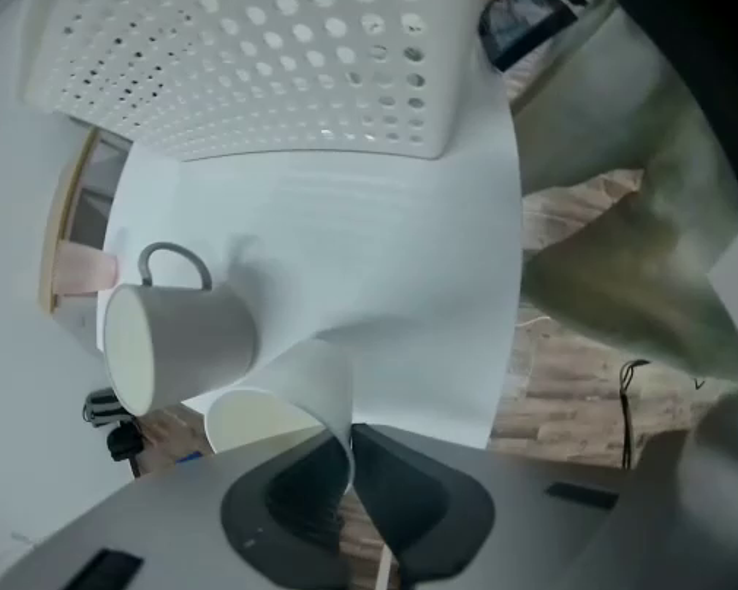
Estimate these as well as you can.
Q1. Compared to point (x=386, y=298), how much farther from the lens is point (x=195, y=161)? Answer in a sentence.
A1. The gap is 0.044 meters.

Q2. Compared to point (x=347, y=170), how much farther from the lens is point (x=199, y=197)? Answer in a sentence.
A2. The gap is 0.029 meters.

Q3. What's the z-distance of point (x=250, y=164) from the camera? Tell me briefly.
A3. 0.181 meters, roughly.

Q4. Is the gap between the camera and point (x=291, y=186) smaller than 0.077 meters?
A4. no

Q5. What's the camera depth reading for point (x=219, y=181)? Tell me briefly.
A5. Roughly 0.188 meters from the viewpoint.

Q6. Measure how far point (x=199, y=197) and point (x=250, y=164) are from each other. Tell me briefly.
A6. approx 0.073 meters

